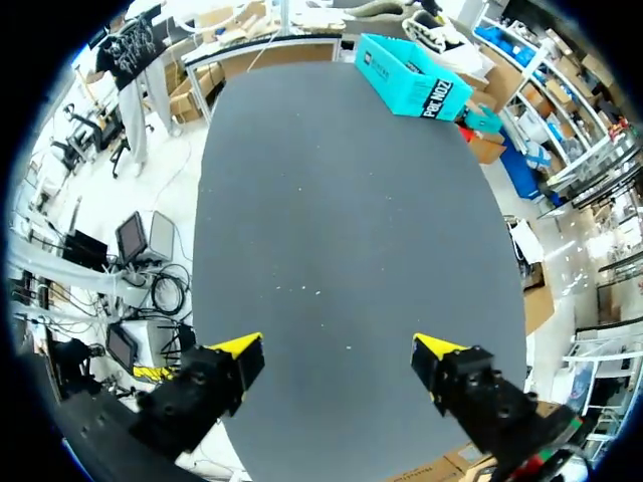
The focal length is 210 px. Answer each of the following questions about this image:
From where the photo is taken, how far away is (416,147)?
16.71 inches

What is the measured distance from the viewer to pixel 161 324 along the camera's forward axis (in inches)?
28.67

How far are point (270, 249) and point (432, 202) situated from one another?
0.322 metres

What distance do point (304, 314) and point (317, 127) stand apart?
392 millimetres

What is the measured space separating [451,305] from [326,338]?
0.759 feet

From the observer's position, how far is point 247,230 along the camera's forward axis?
332 millimetres

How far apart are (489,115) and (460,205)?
1655 mm

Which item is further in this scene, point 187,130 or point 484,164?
point 484,164

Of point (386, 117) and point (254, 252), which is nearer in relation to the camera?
point (254, 252)

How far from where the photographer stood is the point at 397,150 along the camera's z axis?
413 mm

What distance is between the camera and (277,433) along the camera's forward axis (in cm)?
25.0

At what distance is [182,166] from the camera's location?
115.8cm

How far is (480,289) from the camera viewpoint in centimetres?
35.3

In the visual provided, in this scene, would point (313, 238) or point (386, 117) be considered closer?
point (313, 238)

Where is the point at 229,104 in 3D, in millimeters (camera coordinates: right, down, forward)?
(-293, -422, 414)

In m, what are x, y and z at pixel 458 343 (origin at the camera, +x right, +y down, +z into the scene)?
(0.229, 0.161, 0.322)

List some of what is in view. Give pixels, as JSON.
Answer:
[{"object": "shoebox", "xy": [412, 75]}]

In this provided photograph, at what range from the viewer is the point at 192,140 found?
123.5 cm
